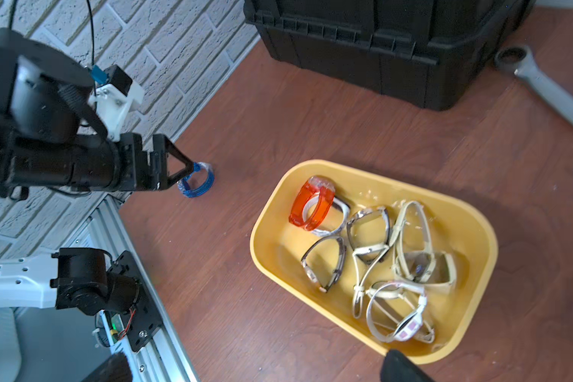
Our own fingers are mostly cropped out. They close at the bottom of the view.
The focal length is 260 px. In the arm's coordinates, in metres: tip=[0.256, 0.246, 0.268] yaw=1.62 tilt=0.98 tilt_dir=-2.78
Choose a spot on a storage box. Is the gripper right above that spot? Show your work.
Storage box: at (462, 234)
Going straight down, the gripper lands at: (350, 359)
Error right in the image ≈ 0.138 m
Error up in the image ≈ 0.114 m
Image right, in the arm's axes = (cos(yaw), sin(yaw)) = (cos(1.62), sin(1.62)) = (-0.049, 0.999)
Image up, in the arm's axes = (-sin(yaw), cos(yaw)) = (-0.999, -0.049)
Move = error right * image right + error up * image up = 0.138 * (-0.049, 0.999) + 0.114 * (-0.999, -0.049) = (-0.121, 0.132) m
New position = tip + move = (0.256, 0.246) + (-0.121, 0.132) = (0.135, 0.378) m
Distance to move = sqrt((-0.121)^2 + 0.132^2) = 0.179 m
Lined up (within 0.02 m)? 0.179 >= 0.02, so no
